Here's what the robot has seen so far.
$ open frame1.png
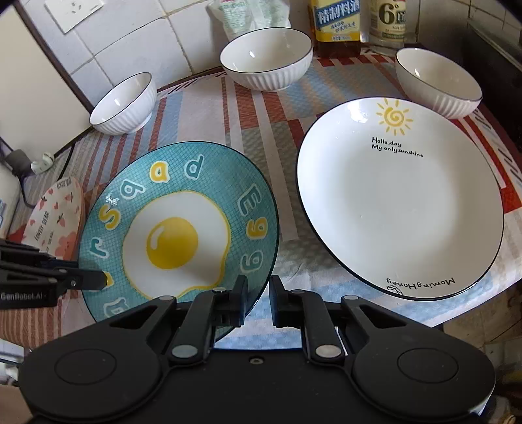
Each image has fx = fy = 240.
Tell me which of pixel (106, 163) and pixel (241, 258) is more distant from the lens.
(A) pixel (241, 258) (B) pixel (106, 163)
(B)
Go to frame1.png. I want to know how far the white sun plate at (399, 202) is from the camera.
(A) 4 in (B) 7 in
(B)
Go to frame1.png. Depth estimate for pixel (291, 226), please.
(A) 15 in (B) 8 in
(B)
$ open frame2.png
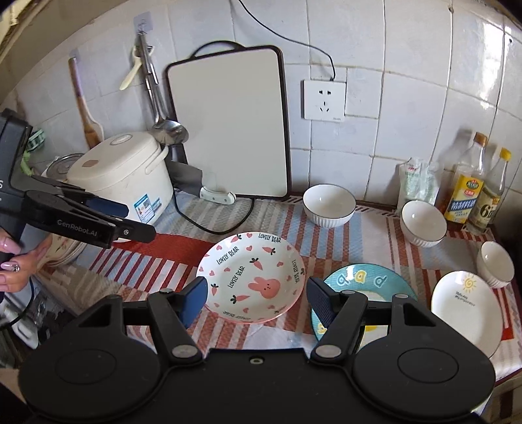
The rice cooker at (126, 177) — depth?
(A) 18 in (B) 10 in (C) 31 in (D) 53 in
(A)
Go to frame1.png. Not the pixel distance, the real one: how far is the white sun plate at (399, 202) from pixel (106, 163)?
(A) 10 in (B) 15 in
(B)
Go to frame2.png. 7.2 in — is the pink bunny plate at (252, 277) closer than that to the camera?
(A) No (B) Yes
(A)
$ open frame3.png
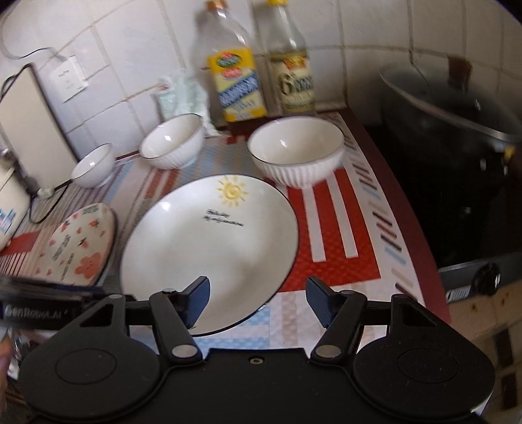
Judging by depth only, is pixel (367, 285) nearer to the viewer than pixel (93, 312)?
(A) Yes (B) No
(B)
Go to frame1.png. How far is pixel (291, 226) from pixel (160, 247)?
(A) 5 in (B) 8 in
(A)
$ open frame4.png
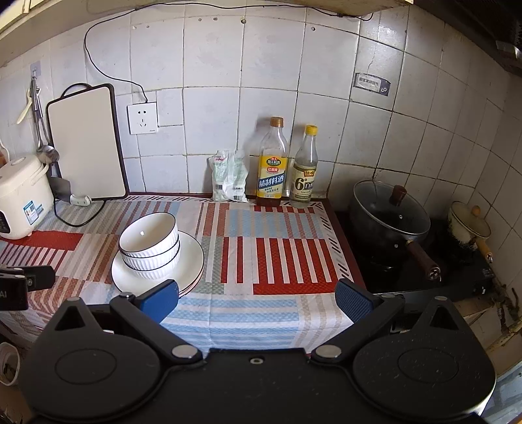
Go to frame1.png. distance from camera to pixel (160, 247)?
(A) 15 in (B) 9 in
(B)
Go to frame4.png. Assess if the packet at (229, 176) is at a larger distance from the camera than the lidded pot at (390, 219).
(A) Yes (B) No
(A)
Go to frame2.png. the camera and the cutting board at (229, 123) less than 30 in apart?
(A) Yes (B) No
(A)
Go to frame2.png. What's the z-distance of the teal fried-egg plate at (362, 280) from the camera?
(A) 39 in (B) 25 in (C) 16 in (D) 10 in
(C)
